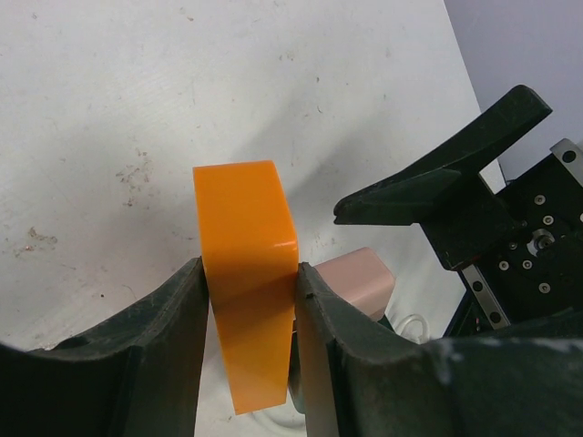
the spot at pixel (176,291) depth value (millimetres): 105
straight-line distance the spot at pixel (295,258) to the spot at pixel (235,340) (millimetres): 53
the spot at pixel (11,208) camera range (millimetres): 198
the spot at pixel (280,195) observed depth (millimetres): 137
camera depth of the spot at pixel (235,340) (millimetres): 159
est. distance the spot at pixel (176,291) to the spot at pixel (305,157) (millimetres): 260
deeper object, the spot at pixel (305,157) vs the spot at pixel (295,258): spot at pixel (305,157)
